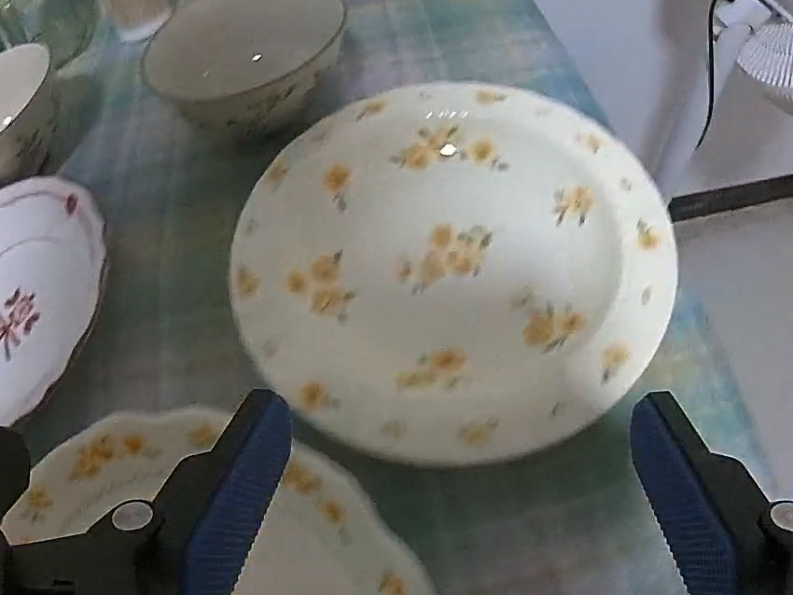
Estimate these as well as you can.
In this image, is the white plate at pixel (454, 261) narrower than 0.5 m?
yep
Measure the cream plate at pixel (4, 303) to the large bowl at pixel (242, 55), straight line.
0.221 m
